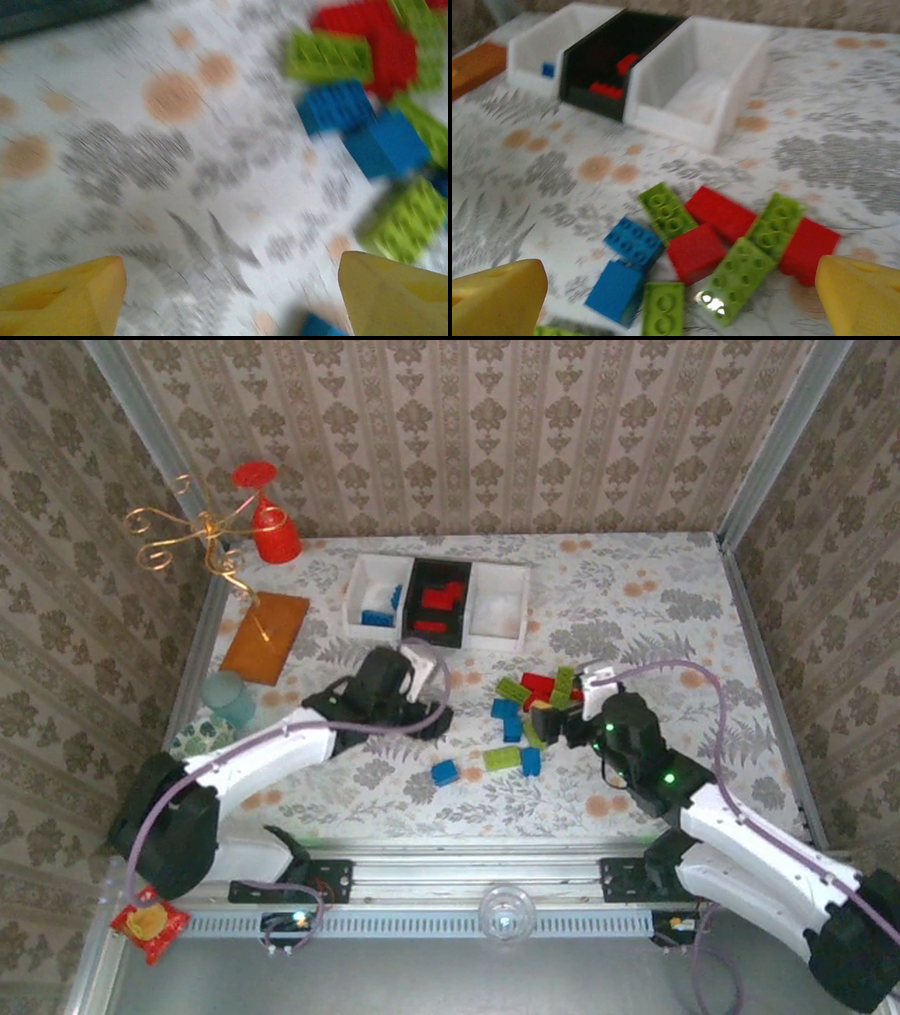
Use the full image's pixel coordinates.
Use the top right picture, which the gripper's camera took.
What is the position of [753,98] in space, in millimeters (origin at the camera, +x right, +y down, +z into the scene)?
(104, -95, 378)

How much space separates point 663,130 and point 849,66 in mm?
299

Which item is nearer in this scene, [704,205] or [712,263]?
[712,263]

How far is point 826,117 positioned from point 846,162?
0.242ft

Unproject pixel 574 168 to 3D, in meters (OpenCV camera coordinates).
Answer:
(-0.129, 0.001, 0.339)

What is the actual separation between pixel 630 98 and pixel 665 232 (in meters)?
0.166

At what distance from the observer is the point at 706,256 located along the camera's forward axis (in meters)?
0.218

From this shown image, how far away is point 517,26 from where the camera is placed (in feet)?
2.150

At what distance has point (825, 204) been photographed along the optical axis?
10.49 inches

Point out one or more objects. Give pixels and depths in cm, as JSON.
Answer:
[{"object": "white bin", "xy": [525, 66], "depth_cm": 43.7}, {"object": "legos", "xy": [726, 236], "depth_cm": 24.3}, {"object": "black bin", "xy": [593, 108], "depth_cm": 36.1}]

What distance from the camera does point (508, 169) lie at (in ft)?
1.157

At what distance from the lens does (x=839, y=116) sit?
337mm

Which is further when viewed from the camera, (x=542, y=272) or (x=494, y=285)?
(x=542, y=272)

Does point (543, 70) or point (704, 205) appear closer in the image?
point (704, 205)

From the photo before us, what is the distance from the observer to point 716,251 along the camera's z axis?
0.220 meters

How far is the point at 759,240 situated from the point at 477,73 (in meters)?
0.562

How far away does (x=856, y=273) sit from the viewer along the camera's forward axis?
76 millimetres

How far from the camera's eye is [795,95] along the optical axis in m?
0.372
